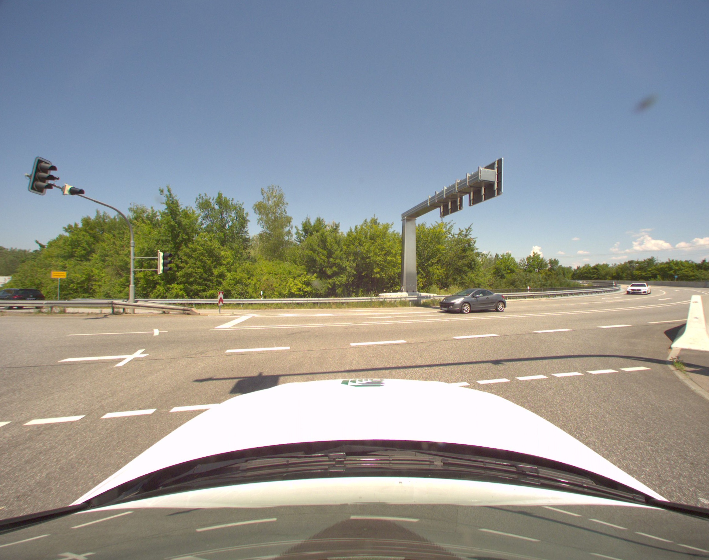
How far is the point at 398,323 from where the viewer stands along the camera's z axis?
10356 millimetres

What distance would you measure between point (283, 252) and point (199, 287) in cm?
1270

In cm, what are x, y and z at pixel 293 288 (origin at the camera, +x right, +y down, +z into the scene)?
(-544, 78, 2190)

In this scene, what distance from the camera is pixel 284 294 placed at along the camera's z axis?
2250cm

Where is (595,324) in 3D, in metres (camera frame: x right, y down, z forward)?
(8.69, 1.66, 9.78)

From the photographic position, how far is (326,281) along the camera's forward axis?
22.2 meters

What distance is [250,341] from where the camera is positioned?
283 inches

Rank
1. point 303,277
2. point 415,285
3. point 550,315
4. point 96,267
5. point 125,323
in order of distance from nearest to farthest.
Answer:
point 125,323, point 550,315, point 303,277, point 415,285, point 96,267

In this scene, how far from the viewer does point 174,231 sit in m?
23.0

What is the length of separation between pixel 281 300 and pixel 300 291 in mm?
3133

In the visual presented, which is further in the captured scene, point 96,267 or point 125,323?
point 96,267

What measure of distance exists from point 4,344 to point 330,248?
17.0 m

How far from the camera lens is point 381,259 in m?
22.6

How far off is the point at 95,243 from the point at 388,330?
39071 mm

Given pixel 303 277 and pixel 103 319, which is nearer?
pixel 103 319

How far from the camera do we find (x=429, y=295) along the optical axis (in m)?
23.5

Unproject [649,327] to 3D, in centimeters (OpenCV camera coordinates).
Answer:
(954, 161, 872)

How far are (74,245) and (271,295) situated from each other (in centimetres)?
2485

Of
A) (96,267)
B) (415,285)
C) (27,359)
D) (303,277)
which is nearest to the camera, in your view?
(27,359)

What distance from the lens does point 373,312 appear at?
15.4 meters

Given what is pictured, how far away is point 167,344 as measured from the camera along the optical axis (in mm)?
6891

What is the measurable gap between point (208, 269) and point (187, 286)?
6.88ft
